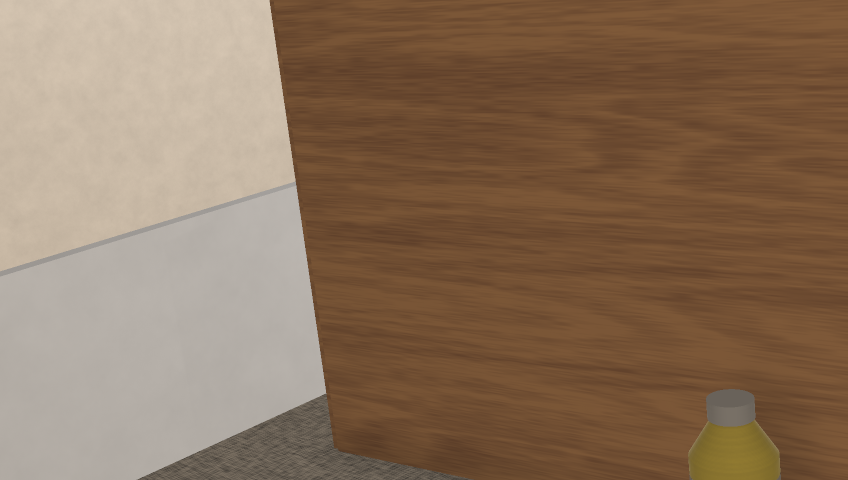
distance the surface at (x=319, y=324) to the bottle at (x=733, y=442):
16.1 inches
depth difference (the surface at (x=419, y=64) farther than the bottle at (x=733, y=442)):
5.8 inches
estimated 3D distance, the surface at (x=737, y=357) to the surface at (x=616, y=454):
5.2 inches
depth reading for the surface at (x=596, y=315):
36.8 inches
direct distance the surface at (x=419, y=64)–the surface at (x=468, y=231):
5.1 inches
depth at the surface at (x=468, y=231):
38.7 inches
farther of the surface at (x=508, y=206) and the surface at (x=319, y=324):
the surface at (x=319, y=324)
